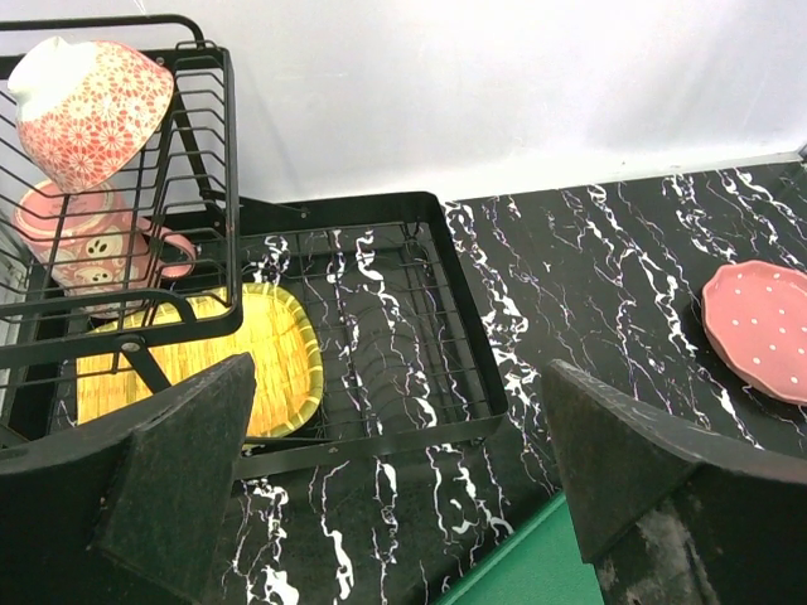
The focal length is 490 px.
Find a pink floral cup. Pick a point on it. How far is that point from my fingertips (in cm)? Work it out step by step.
Where the fingertips would meet: pixel (399, 371), depth ≈ 14.9 cm
Pink floral cup: pixel (88, 107), depth ≈ 31.2 cm
Ahead = object depth − fingertip depth = 31.2 − 14.9 = 16.3 cm
Right of the fingertips ≈ -20.1 cm
Down from the fingertips ≈ -14.7 cm
Total distance = √(ahead² + right² + down²) = √(16.3² + (-20.1)² + (-14.7)²) = 29.8 cm
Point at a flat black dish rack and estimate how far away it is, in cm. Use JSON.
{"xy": [378, 340], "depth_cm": 53.5}
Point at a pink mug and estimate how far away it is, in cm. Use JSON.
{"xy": [76, 233], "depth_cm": 39.9}
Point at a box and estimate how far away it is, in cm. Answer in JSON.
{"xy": [536, 564], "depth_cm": 34.0}
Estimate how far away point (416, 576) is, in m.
0.41
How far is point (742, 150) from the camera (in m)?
0.77
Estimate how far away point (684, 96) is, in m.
0.65
